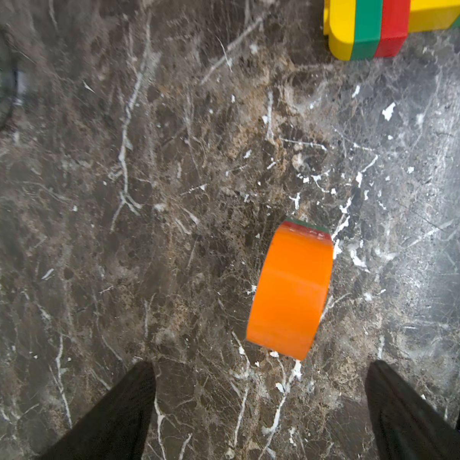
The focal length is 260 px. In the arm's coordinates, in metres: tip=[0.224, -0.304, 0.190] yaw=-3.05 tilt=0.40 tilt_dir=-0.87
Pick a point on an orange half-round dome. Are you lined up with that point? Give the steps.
Orange half-round dome: pixel (288, 287)
Where the gripper would land: (274, 334)
Gap right in the image ≈ 0.006 m
Gap up in the image ≈ 0.023 m
Image right, in the arm's axes = (cos(yaw), sin(yaw)) = (cos(-3.05), sin(-3.05)) = (-0.996, -0.091)
Image up, in the arm's axes = (-sin(yaw), cos(yaw)) = (0.091, -0.996)
Move = gap right × image right + gap up × image up = 0.006 × (-0.996, -0.091) + 0.023 × (0.091, -0.996) = (-0.004, -0.023) m
Target = tip + move = (0.224, -0.304) + (-0.004, -0.023) = (0.220, -0.327) m
Distance to move = √((-0.004)² + (-0.023)²) = 0.023 m
Lined up (within 0.02 m)? 0.023 ≥ 0.02, so no
